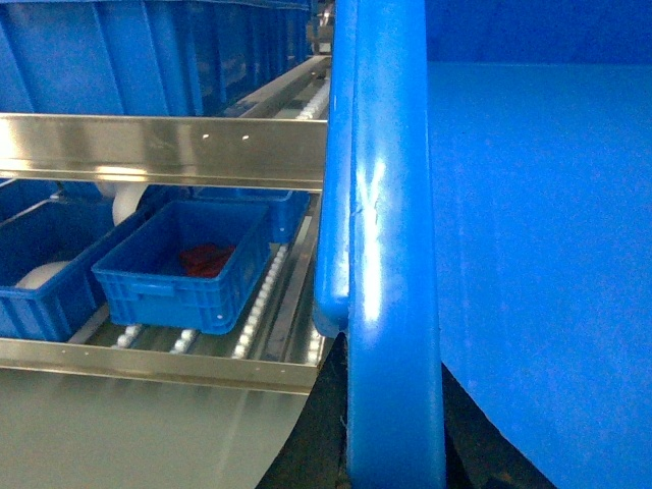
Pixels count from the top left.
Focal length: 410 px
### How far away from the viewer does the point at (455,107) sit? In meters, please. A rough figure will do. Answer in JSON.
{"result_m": 0.27}

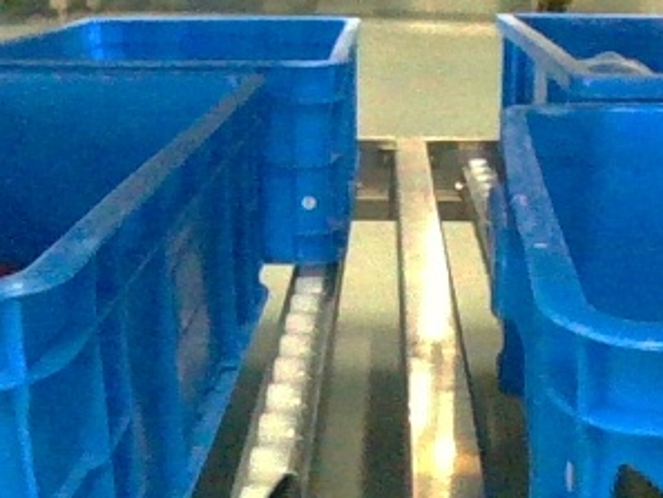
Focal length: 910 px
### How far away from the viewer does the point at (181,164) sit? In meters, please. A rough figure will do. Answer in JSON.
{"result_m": 0.39}

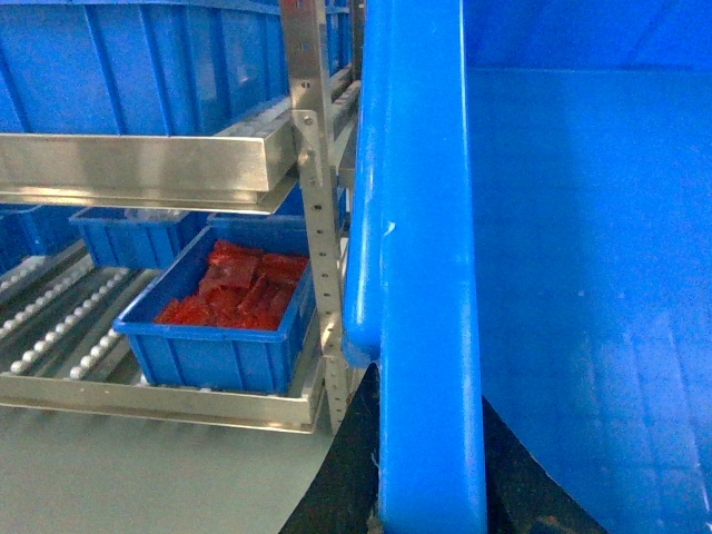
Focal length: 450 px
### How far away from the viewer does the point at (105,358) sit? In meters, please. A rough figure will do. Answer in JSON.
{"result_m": 1.10}

